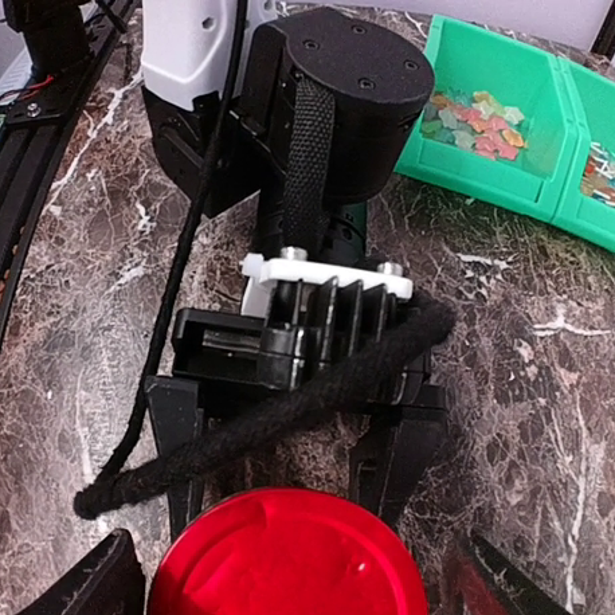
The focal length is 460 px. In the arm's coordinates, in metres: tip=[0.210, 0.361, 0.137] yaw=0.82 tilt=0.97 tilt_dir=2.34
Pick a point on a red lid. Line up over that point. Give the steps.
Red lid: at (290, 567)
Going straight down, the gripper lands at: (292, 556)
Error right in the picture ≈ -0.001 m
Error up in the picture ≈ -0.002 m
Picture right, in the arm's axes = (cos(yaw), sin(yaw)) = (cos(0.82), sin(0.82)) = (0.682, 0.731)
Picture up, in the arm's axes = (-sin(yaw), cos(yaw)) = (-0.731, 0.682)
Move = error right × picture right + error up × picture up = -0.001 × (0.682, 0.731) + (-0.002) × (-0.731, 0.682) = (0.001, -0.002) m
Goal = tip + move = (0.210, 0.361) + (0.001, -0.002) = (0.211, 0.359) m
Distance to move = √(0.001² + (-0.002)²) = 0.002 m
Lined up already (within 0.02 m)? 0.002 < 0.02, so yes
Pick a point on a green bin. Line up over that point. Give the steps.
Green bin: at (471, 59)
Going straight down, the gripper lands at: (292, 556)
Error right in the picture ≈ 0.172 m
Error up in the picture ≈ 0.384 m
Picture right, in the arm's axes = (cos(yaw), sin(yaw)) = (cos(0.82), sin(0.82)) = (0.682, 0.731)
Picture up, in the arm's axes = (-sin(yaw), cos(yaw)) = (-0.731, 0.682)
Move = error right × picture right + error up × picture up = 0.172 × (0.682, 0.731) + 0.384 × (-0.731, 0.682) = (-0.163, 0.388) m
Goal = tip + move = (0.210, 0.361) + (-0.163, 0.388) = (0.047, 0.749) m
Distance to move = √((-0.163)² + 0.388²) = 0.421 m
Lined up already (within 0.02 m)? 0.421 ≥ 0.02, so no
